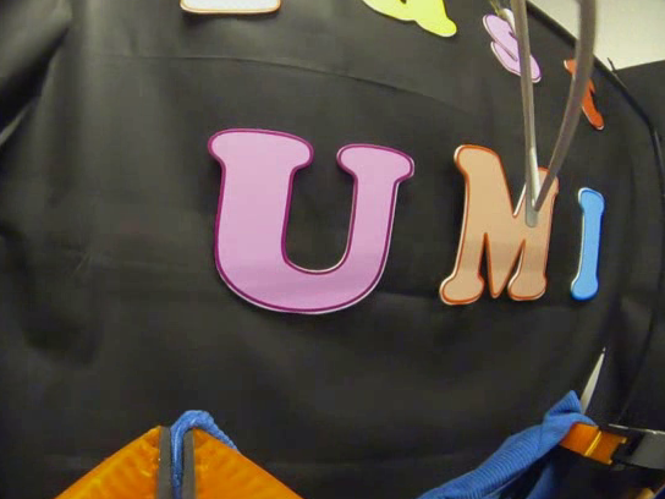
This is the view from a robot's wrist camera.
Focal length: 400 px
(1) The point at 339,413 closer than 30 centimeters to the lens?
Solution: no
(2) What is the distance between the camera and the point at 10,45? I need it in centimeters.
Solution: 28.8 centimeters, roughly.
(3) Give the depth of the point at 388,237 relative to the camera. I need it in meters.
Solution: The point at 388,237 sits about 0.589 meters away.
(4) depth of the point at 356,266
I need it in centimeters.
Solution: Maybe 57.3 centimeters.
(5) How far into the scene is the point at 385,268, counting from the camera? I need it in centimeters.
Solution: Roughly 58.9 centimeters.
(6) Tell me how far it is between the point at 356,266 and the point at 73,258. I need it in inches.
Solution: ~15.4 inches
